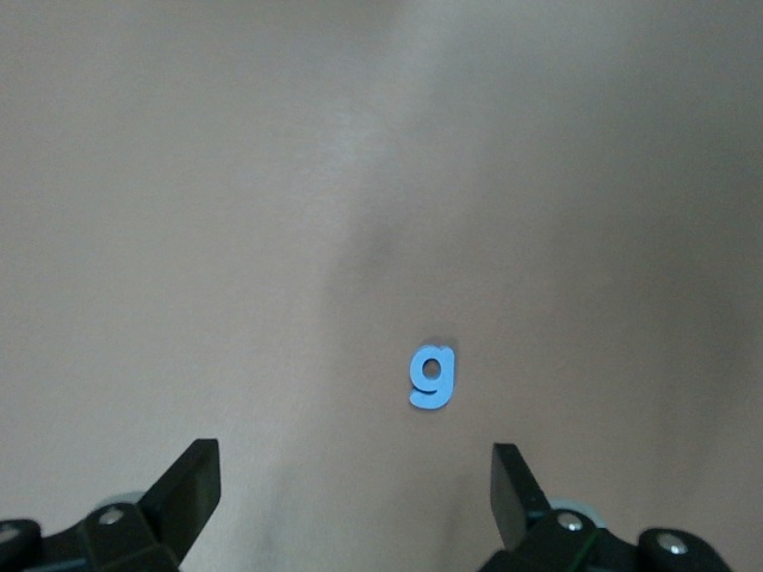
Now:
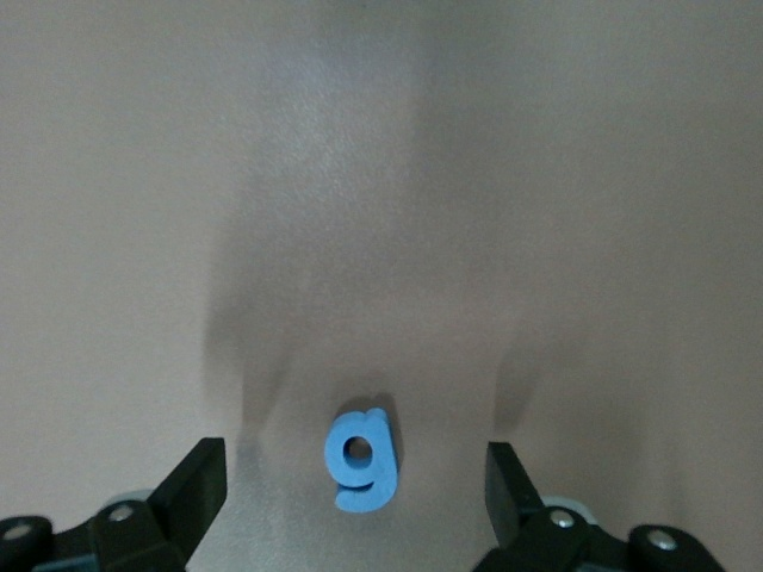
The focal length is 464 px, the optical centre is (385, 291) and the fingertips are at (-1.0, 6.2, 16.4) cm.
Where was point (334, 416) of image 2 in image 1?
[419, 345]
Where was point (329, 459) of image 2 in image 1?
[412, 369]
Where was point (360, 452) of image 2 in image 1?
[433, 368]
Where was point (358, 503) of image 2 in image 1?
[424, 401]
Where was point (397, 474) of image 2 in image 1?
[453, 388]
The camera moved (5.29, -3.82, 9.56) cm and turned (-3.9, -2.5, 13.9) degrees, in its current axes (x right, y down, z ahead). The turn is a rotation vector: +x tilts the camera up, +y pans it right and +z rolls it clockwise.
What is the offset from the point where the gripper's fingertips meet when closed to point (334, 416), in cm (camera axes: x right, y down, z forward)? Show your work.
In image 1: (419, 345)
Lens distortion: small
Corrected for the turn = (419, 345) rotated by (3.9, 2.5, -13.9) degrees = (447, 302)
Parallax in y = 302 − 416 = -114 px
Pixels from centre = 302 − 291 = 11 px
Depth = (focal length × move down − pixels from centre × move ahead) ÷ parallax = (464 × (-3.82) − 11 × 9.56) ÷ (-114) = (-1772.48 − 105.16) ÷ (-114) = -1877.64 ÷ (-114) = 16.5 cm
Right of the camera = (x − centre x) × depth ÷ focal length = (334 − 385) × 16.5 ÷ 464 = -1.8 cm
Down from the camera = (y − centre y) × depth ÷ focal length = (416 − 291) × 16.5 ÷ 464 = 4.4 cm
From the fingertips = (right, down, depth) − fingertips = (-1.8, 4.4, 16.5) − (-1.0, 6.2, 16.4) = (-0.8, -1.8, 0.1) cm
Would the fingertips close on that exact spot? maybe
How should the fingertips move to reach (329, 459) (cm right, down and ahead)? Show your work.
In image 1: (412, 369)
Lens distortion: small
Corrected for the turn = (412, 369) rotated by (3.9, 2.5, -13.9) degrees = (446, 326)
Parallax in y = 326 − 459 = -133 px
Pixels from centre = 326 − 291 = 35 px
Depth = (focal length × move down − pixels from centre × move ahead) ÷ parallax = (464 × (-3.82) − 35 × 9.56) ÷ (-133) = (-1772.48 − 334.6) ÷ (-133) = -2107.08 ÷ (-133) = 15.8 cm
Right of the camera = (x − centre x) × depth ÷ focal length = (329 − 385) × 15.8 ÷ 464 = -1.9 cm
Down from the camera = (y − centre y) × depth ÷ focal length = (459 − 291) × 15.8 ÷ 464 = 5.7 cm
From the fingertips = (right, down, depth) − fingertips = (-1.9, 5.7, 15.8) − (-1.0, 6.2, 16.4) = (-0.9, -0.5, -0.6) cm
Would the fingertips close on that exact spot? yes
